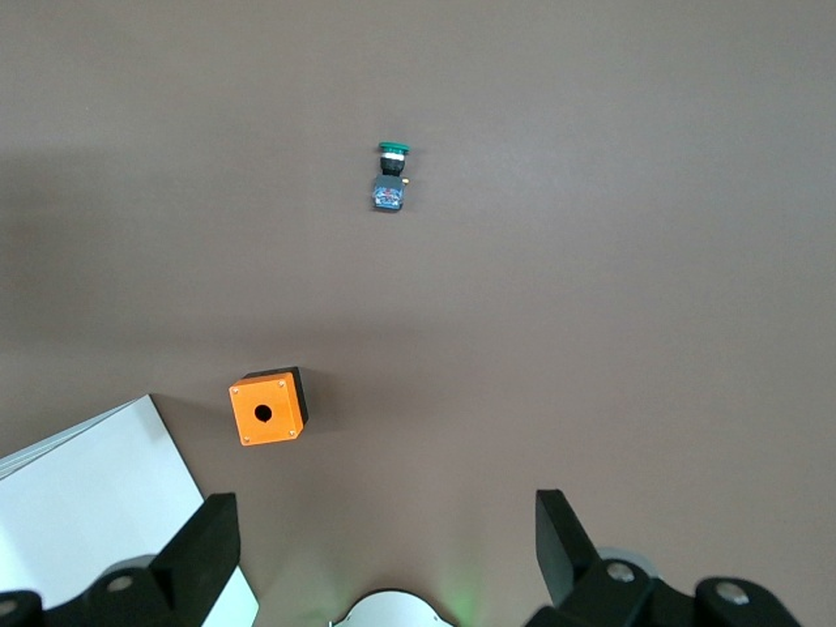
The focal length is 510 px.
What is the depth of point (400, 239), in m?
0.65
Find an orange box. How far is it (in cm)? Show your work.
Pixel: (268, 399)
Endpoints: (234, 412), (303, 401)
Size in the image = sqrt((303 - 234)^2 + (412 - 401)^2) = 70 px
Actual size: about 8.6 cm
Distance = focal length * actual size / size in the image = 510 * 8.6 / 70 = 62.7 cm
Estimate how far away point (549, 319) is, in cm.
66.0
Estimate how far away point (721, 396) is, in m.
0.67
